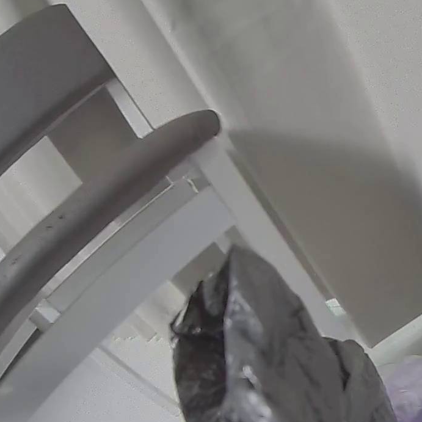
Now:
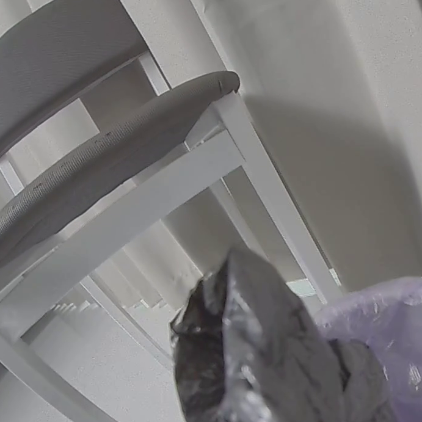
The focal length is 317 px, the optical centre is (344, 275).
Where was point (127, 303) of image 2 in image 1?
[123, 338]
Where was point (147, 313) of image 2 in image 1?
[143, 348]
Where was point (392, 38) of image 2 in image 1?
[402, 51]
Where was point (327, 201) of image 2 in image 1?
[332, 239]
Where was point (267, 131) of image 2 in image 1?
[258, 169]
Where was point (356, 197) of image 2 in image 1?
[365, 232]
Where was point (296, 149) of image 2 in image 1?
[293, 185]
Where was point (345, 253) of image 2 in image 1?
[355, 292]
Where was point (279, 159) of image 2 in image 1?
[275, 199]
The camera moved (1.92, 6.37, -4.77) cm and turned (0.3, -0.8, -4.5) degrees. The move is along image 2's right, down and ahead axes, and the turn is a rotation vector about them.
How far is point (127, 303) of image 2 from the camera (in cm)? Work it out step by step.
Same point in image 1: (123, 338)
Lens distortion: too large to triangulate
Estimated depth ~ 109.9 cm
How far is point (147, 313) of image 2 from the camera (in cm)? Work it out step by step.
Same point in image 1: (143, 348)
Lens distortion: too large to triangulate
Estimated depth ~ 100.2 cm
